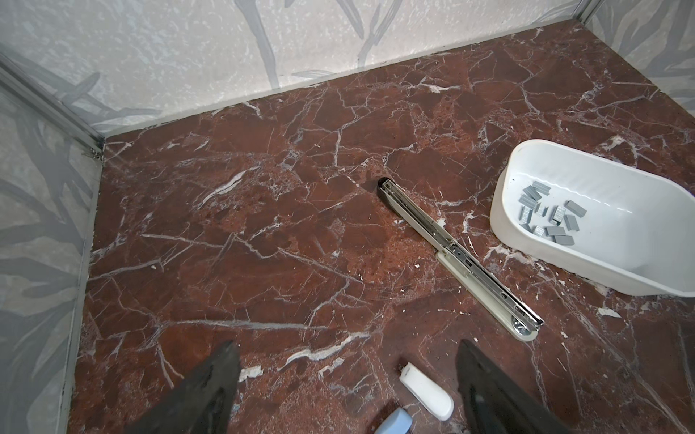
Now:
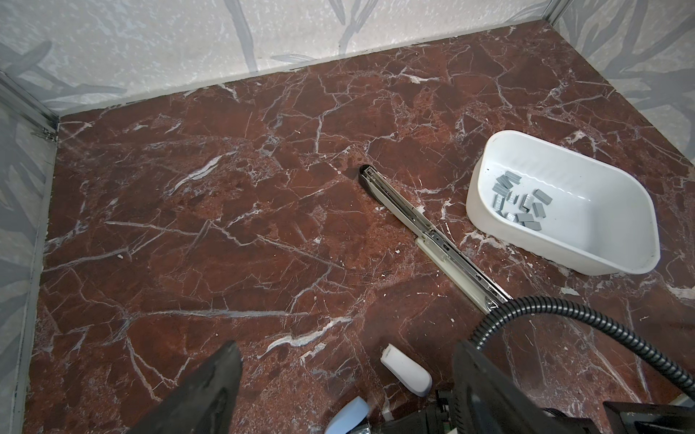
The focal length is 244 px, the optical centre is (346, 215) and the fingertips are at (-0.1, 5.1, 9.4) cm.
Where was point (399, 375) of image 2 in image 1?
[419, 395]
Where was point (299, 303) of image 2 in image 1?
[318, 317]
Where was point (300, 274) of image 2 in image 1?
[318, 287]
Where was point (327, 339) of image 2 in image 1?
[345, 354]
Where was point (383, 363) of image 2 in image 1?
[402, 382]
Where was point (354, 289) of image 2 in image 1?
[373, 303]
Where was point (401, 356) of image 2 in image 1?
[421, 376]
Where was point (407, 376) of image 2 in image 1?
[427, 397]
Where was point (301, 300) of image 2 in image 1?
[319, 314]
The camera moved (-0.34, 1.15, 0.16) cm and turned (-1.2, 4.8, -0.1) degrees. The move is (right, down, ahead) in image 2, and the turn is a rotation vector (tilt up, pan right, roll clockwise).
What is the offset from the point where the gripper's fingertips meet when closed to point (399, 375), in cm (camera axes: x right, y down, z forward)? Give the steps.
Match in image 1: (419, 395)
Lens distortion: small, but non-square pixels can throw off triangulation
Depth by eye: about 28.3 cm
Right of the camera: about 6.2 cm
Down from the camera: about 17.3 cm
Offset = (right, down, depth) - fingertips = (6.2, 17.3, 28.3) - (-0.1, 5.1, 9.4) = (6.3, 12.2, 18.9) cm
Is that point where the fingertips would close? no
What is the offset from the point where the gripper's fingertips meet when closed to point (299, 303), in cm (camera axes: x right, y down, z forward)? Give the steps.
Match in image 1: (318, 317)
Lens distortion: small
Without the rotation = (318, 317) rotated by (1.2, -4.8, 0.1) degrees = (297, 312)
Shift in y = 312 - 303 = 9 px, too small to triangulate
Depth by eye: about 33.6 cm
Right of the camera: about -6.4 cm
Down from the camera: about 11.4 cm
Offset = (right, down, depth) - fingertips = (-6.4, 11.4, 33.6) - (-0.1, 5.1, 9.4) = (-6.3, 6.3, 24.2) cm
Is that point where the fingertips would close? no
